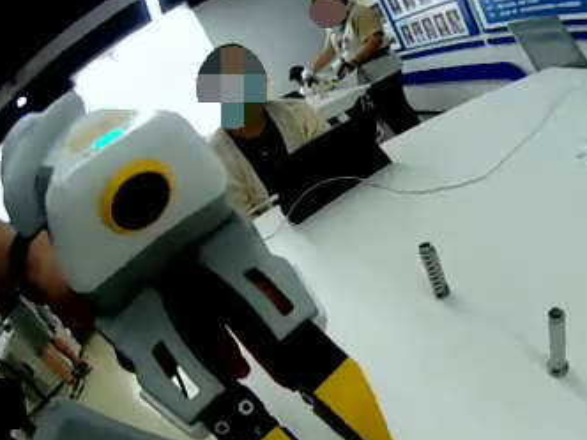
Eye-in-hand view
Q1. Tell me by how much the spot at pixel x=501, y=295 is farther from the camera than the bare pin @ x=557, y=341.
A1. 4.1 in.

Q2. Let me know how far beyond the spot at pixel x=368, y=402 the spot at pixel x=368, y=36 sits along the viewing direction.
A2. 79.9 in.

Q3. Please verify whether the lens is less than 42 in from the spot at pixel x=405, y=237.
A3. Yes.

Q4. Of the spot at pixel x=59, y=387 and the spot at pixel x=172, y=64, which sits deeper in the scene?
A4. The spot at pixel x=172, y=64.

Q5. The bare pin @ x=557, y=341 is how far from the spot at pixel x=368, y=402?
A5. 5.9 in.

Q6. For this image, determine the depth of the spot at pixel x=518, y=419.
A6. 7.1 in.

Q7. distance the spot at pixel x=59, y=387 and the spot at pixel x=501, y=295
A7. 140.0 in.

